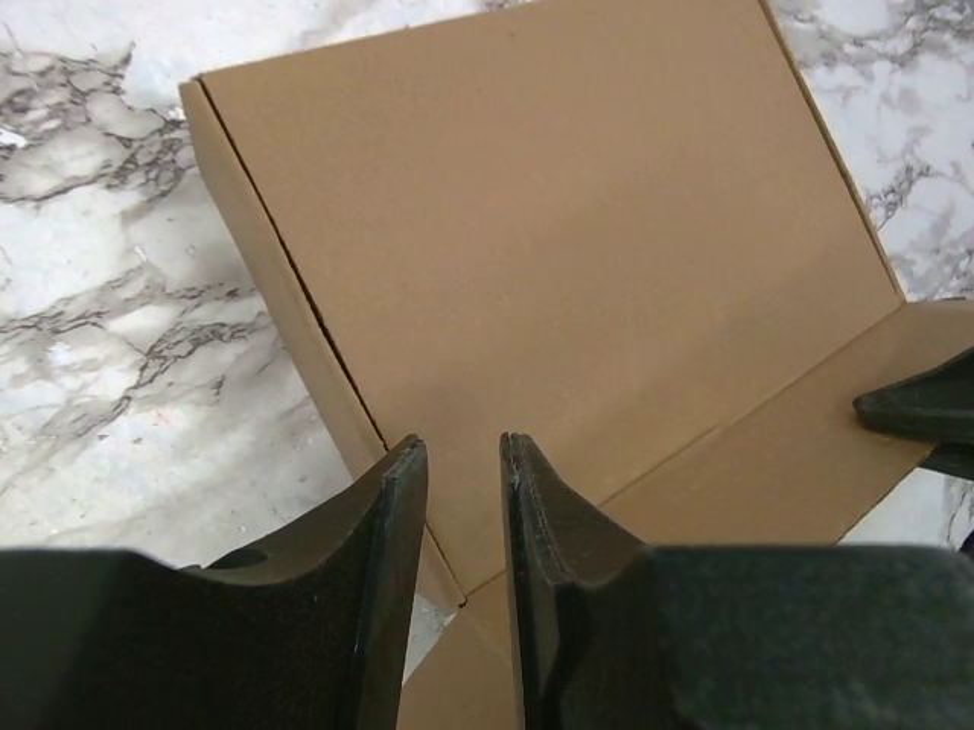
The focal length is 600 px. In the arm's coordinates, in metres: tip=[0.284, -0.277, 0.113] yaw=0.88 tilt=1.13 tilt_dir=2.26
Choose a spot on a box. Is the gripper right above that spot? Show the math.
Box: pixel (569, 224)
Spot straight below the gripper: (424, 458)
Error right in the image ~ 0.051 m
Error up in the image ~ 0.085 m
Image right, in the arm's axes = (cos(yaw), sin(yaw)) = (cos(0.88), sin(0.88)) = (0.637, 0.771)
Image up, in the arm's axes = (-sin(yaw), cos(yaw)) = (-0.771, 0.637)
Move = error right * image right + error up * image up = 0.051 * (0.637, 0.771) + 0.085 * (-0.771, 0.637) = (-0.033, 0.093) m
New position = tip + move = (0.284, -0.277) + (-0.033, 0.093) = (0.251, -0.184) m
Distance to move = sqrt((-0.033)**2 + 0.093**2) = 0.099 m
Lined up (within 0.02 m)? 0.099 >= 0.02, so no
